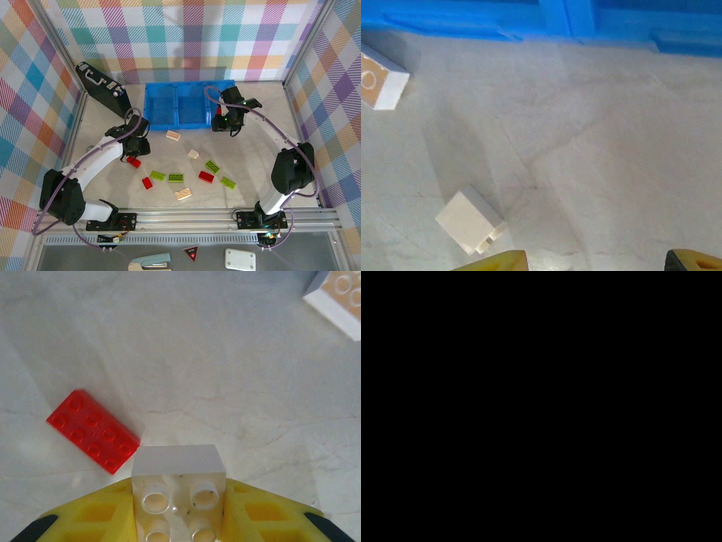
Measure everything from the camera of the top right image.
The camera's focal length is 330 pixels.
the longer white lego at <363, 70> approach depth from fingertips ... 17 cm
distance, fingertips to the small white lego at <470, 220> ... 17 cm
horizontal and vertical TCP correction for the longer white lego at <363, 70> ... left: 16 cm / up: 2 cm
